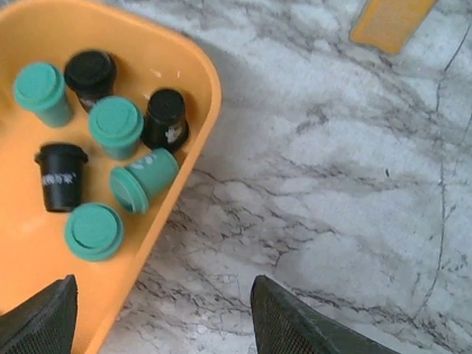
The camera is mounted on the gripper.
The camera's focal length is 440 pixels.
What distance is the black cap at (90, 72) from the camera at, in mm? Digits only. 296
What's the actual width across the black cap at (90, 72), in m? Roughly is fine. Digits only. 0.03
